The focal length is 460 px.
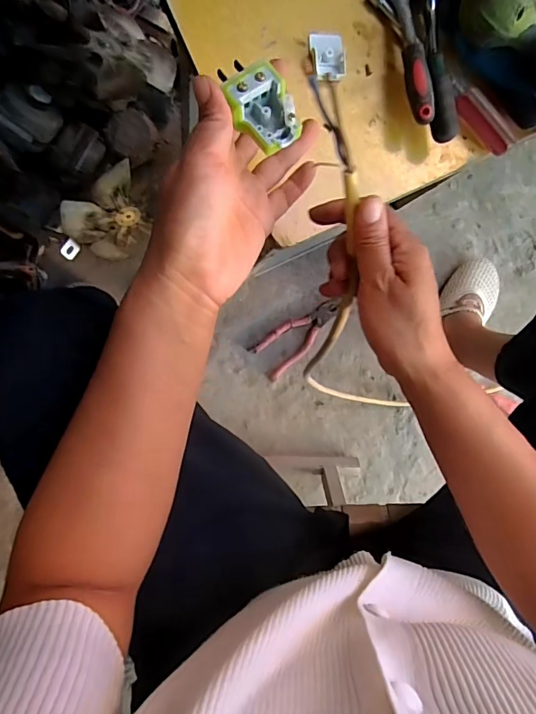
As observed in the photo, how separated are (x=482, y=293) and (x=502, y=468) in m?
0.618

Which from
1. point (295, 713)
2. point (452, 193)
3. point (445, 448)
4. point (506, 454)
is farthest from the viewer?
point (452, 193)

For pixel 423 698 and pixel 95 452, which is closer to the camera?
pixel 423 698

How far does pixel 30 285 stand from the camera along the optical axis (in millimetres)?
678

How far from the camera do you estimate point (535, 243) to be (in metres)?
0.927

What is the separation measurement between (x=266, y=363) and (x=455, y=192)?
1.607 feet

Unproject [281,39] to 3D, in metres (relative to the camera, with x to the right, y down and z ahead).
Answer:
(0.011, -0.266, 0.386)

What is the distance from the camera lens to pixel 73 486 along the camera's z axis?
269 mm

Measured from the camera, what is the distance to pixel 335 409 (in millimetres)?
849

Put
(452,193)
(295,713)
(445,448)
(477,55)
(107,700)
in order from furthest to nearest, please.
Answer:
(452,193), (477,55), (445,448), (107,700), (295,713)

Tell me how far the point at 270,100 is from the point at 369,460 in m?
0.713

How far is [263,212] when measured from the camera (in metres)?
0.302

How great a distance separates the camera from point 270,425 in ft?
2.711

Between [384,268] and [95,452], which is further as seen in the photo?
[384,268]

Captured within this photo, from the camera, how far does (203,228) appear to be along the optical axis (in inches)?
9.78

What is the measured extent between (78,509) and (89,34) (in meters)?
0.643

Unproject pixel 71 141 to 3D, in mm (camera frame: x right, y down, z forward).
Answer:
(-295, -323, 692)

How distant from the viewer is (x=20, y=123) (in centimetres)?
65.3

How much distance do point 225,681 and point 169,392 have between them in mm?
149

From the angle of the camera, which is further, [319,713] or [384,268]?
[384,268]

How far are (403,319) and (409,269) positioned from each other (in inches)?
1.29

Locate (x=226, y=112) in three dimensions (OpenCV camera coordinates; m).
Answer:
(-0.023, -0.137, 0.259)

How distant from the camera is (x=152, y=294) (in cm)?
25.7
